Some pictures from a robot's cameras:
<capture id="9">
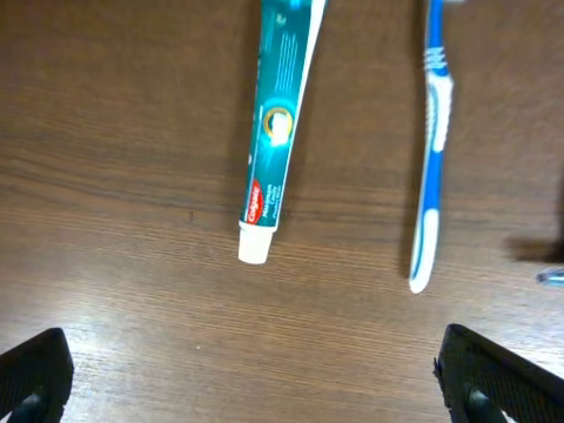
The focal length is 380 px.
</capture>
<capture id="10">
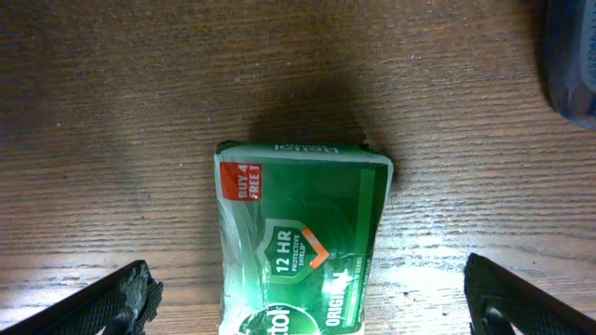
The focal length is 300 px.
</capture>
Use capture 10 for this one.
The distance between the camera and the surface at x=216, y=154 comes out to 8.9 cm.
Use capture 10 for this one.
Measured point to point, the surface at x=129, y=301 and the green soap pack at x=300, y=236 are 4.9 cm apart.
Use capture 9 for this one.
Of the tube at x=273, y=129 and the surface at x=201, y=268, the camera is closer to the tube at x=273, y=129.
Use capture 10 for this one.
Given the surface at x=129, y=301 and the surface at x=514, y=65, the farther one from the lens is the surface at x=514, y=65.
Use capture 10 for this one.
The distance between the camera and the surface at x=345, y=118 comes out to 11.3 cm.
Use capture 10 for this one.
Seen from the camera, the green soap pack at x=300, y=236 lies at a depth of 9.2 cm.
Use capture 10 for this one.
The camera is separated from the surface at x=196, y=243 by 12.9 cm.
